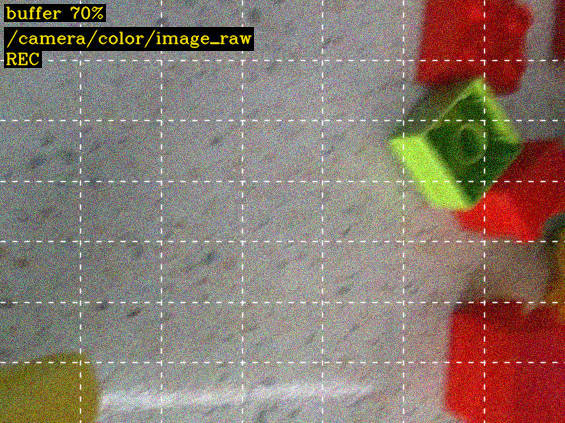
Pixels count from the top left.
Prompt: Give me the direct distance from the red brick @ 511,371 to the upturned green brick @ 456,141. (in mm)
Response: About 79 millimetres.

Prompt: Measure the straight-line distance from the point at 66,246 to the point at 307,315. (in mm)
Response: About 75 millimetres.

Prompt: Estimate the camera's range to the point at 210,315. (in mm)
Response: About 151 millimetres.

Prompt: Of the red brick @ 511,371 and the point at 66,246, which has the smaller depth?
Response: The point at 66,246.

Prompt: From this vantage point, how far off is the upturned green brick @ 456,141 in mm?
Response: About 154 millimetres.

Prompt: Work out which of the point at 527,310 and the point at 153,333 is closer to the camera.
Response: The point at 153,333.

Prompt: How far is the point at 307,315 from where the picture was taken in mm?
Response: About 163 millimetres.

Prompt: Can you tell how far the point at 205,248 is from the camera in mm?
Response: About 149 millimetres.

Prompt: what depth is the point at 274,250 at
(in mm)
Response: About 157 millimetres.

